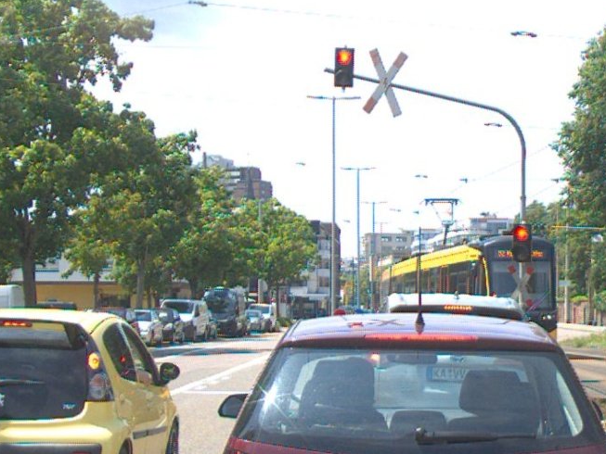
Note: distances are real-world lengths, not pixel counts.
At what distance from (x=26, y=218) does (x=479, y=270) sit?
679 inches

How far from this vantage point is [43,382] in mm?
9872

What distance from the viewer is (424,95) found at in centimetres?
3000

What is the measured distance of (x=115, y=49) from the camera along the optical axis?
178 ft

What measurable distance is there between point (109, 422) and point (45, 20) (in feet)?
138

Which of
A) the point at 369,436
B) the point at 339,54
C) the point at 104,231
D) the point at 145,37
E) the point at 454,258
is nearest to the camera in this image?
the point at 369,436

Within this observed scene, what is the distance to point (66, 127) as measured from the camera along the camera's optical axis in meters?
52.1

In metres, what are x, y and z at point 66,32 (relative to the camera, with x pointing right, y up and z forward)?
(-8.04, 6.32, 52.45)

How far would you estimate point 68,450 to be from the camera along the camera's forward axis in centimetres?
978

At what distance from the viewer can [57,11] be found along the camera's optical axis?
5146cm

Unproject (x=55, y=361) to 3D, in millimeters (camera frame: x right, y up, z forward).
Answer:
(-1647, -861, 10148)

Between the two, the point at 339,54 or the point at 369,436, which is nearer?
the point at 369,436

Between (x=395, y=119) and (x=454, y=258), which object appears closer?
(x=395, y=119)

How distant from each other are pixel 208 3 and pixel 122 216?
130ft

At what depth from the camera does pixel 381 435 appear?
544cm

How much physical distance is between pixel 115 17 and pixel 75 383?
43.9 meters

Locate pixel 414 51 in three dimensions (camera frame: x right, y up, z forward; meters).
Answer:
(2.23, 3.35, 30.06)

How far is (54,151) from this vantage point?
47.9m

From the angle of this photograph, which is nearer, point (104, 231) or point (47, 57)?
point (47, 57)

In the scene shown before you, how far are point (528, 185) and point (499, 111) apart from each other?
153cm

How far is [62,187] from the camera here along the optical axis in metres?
48.0

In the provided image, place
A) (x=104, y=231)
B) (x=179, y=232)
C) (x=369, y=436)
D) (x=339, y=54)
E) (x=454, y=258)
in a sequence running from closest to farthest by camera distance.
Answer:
(x=369, y=436)
(x=339, y=54)
(x=454, y=258)
(x=104, y=231)
(x=179, y=232)

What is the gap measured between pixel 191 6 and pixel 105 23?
26502 millimetres
